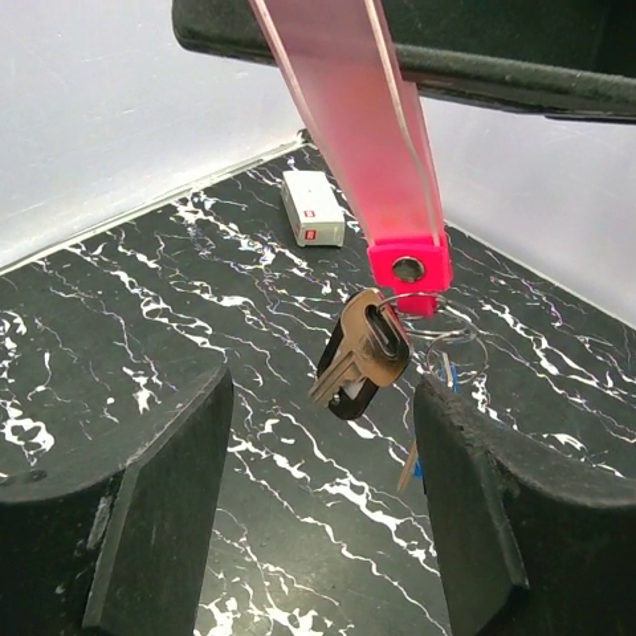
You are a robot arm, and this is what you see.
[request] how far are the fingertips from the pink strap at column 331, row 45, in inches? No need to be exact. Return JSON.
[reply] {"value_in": 4}
